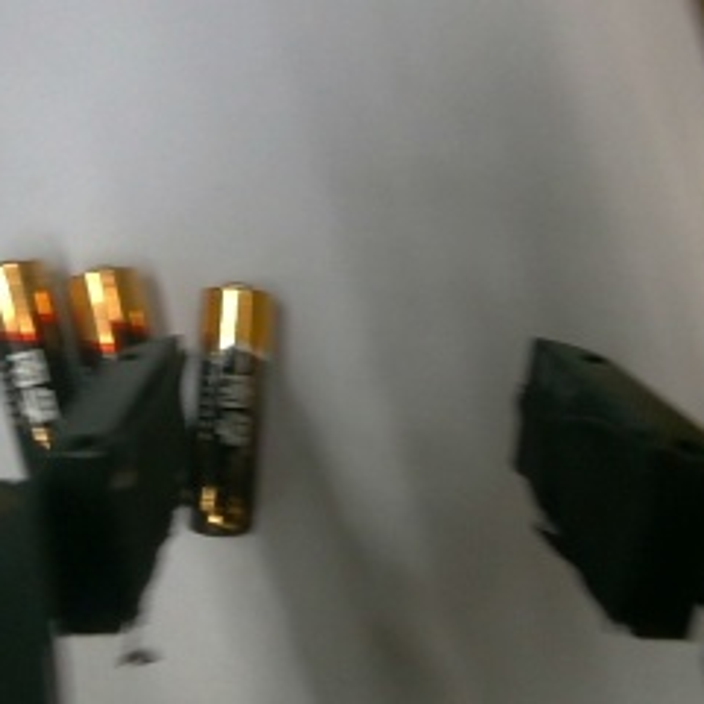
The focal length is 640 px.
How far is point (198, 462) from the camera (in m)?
0.13
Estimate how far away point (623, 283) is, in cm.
14.5
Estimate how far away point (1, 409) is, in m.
0.13
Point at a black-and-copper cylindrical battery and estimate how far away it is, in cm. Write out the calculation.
Location: (236, 341)
Opposite edges: (222, 536), (239, 284)
Apparent span = √((239 - 222)² + (536 - 284)²) = 253 px
True span ≈ 5.0 cm
Distance = focal length × true span / apparent span = 640 × 5.0 / 253 = 12.6 cm
